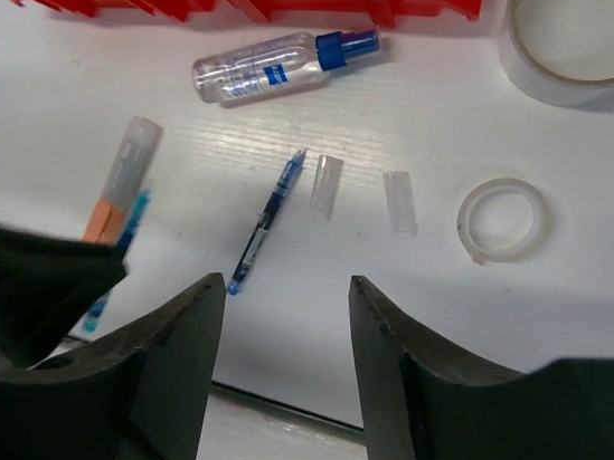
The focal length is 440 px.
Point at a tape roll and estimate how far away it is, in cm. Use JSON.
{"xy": [546, 86], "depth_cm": 23.5}
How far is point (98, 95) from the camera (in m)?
0.368
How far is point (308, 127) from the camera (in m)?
0.312
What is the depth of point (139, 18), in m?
0.351
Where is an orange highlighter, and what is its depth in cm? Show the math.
Location: (143, 134)
Edges: (109, 177), (139, 189)
Size in the image = √((139 - 109)² + (189 - 177)²) = 32 px
Real size ≈ 2.5 cm
Depth = focal length · real size / size in the image = 440 · 2.5 / 32 = 34.4 cm
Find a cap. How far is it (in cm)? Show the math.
Location: (338, 48)
Edges: (318, 54), (378, 41)
Size in the image = √((378 - 318)² + (54 - 41)²) = 61 px
Real size ≈ 3.8 cm
Depth = focal length · real size / size in the image = 440 · 3.8 / 61 = 27.4 cm
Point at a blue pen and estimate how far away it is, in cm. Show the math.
Location: (293, 168)
Edges: (230, 293), (302, 150)
Size in the image = √((302 - 230)² + (293 - 150)²) = 160 px
Real size ≈ 12.1 cm
Depth = focal length · real size / size in the image = 440 · 12.1 / 160 = 33.3 cm
